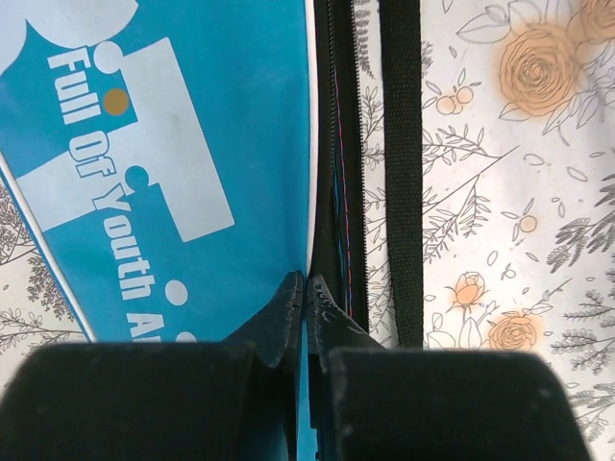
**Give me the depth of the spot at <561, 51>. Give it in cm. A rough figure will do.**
18cm.

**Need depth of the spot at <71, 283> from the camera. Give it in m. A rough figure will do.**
0.17m.

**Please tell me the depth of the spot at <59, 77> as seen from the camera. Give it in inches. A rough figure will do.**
6in.

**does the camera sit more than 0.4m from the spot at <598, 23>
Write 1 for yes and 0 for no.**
0

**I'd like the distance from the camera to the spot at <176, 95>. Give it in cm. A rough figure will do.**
15cm.

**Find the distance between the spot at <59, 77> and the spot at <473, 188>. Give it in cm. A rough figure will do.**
20cm.

